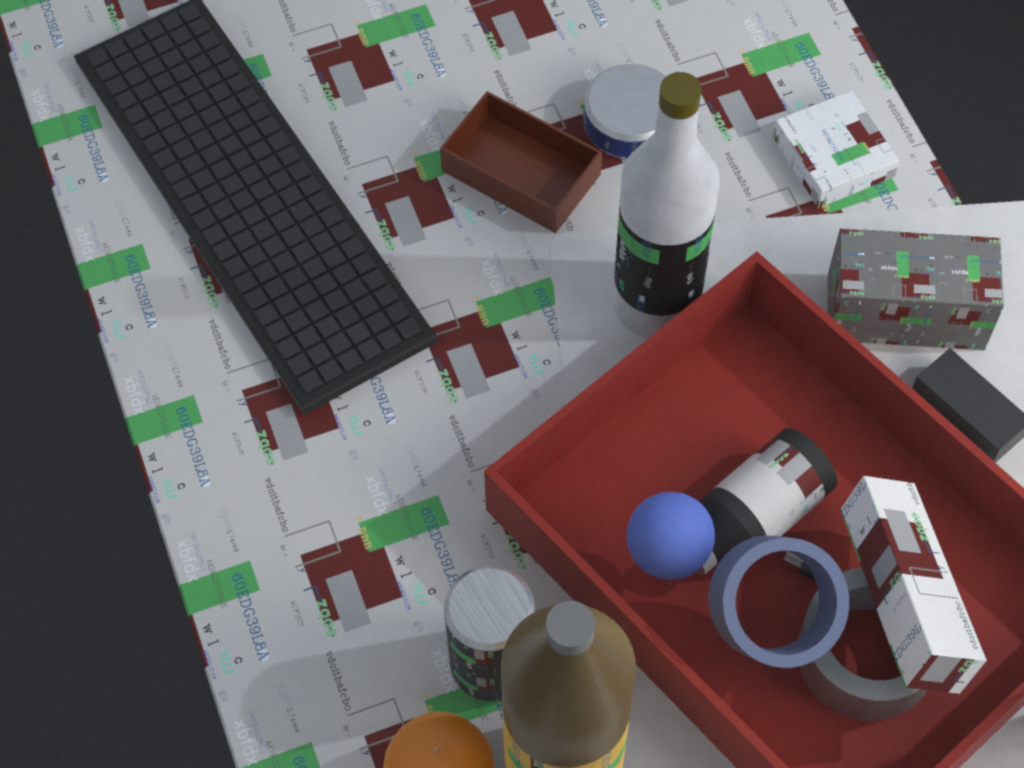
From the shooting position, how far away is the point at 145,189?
169.4cm

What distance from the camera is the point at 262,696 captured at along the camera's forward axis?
1.472 meters

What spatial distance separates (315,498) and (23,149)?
139.9 centimetres

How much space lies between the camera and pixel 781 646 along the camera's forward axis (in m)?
1.484

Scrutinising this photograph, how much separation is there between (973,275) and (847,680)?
362mm

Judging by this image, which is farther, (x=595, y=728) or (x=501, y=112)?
(x=501, y=112)

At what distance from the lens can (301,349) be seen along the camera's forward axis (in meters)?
1.600

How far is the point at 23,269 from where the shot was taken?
8.749 feet

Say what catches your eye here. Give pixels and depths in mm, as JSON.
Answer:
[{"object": "bottle", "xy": [665, 214], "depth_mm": 1450}]

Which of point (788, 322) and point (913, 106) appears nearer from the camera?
point (788, 322)

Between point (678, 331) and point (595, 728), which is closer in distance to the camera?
point (595, 728)

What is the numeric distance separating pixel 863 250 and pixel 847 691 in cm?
37.4

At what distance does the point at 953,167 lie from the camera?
2.732 metres

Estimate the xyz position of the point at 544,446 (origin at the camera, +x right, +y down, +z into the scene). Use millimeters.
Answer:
(26, 50, 1515)

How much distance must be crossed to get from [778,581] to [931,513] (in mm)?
140

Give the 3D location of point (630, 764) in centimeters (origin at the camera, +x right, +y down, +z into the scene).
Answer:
(9.0, 28.9, 144.4)

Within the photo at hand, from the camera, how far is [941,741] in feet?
4.747

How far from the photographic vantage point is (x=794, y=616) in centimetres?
149.5
